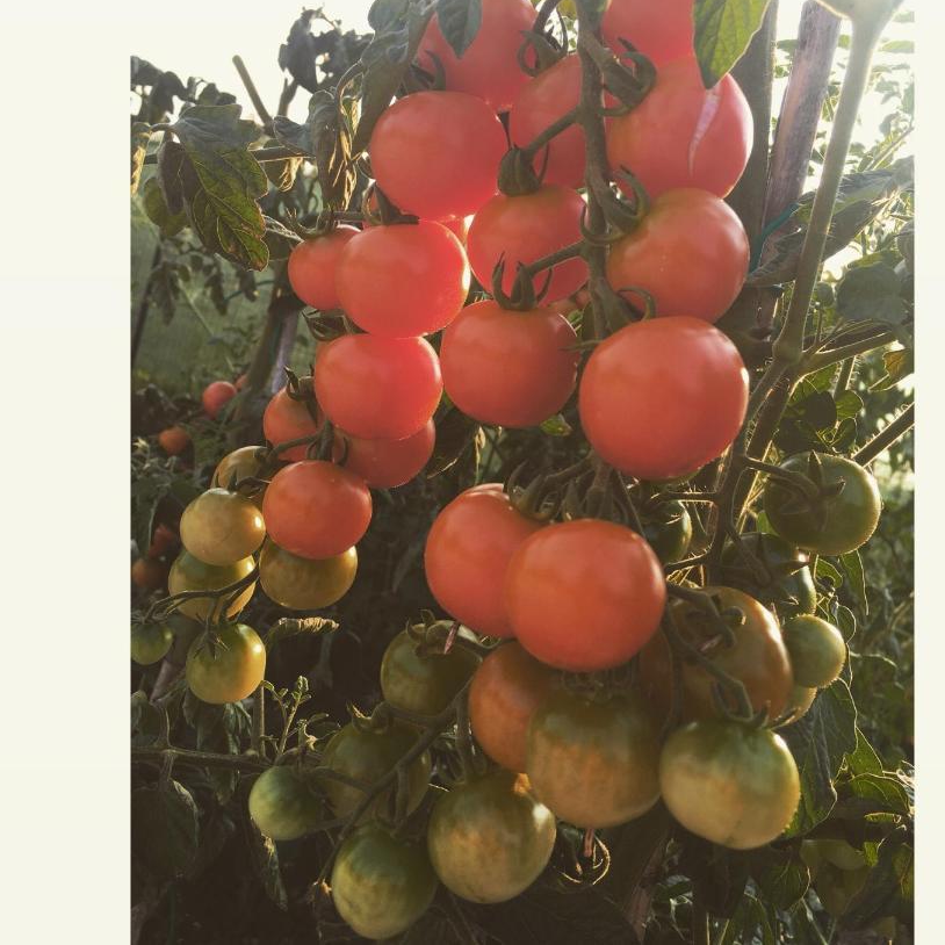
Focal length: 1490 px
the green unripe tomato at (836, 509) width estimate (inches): 1.2
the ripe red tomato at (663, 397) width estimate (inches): 1.4
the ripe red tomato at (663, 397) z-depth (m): 0.297
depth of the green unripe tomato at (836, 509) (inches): 15.4
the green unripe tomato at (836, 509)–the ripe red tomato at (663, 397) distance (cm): 11.2
